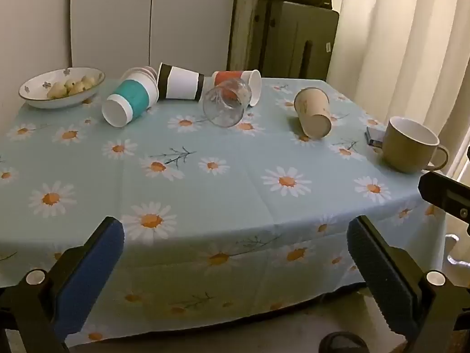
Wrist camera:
Question: right or left: to end up in the horizontal centre of the frame, which way does the tan mug move?
Answer: left

Question: what's the camera-frame offset from the blue daisy cloth located at (190, 182) to the beige paper cup located at (311, 113) (left/right, up/down, forward/back)? Round it.
Answer: 18 cm right, 10 cm up, 12 cm forward

Question: What should the robot do to move the tan mug located at (410, 144) to where the teal-banded paper cup located at (127, 104) is? Give the distances along the camera's left/right, up/down and forward/back. Round it.
Answer: 44 cm left, 6 cm up, 4 cm forward

Question: Does the beige paper cup located at (311, 113) come in wider than 10 cm?
Answer: no

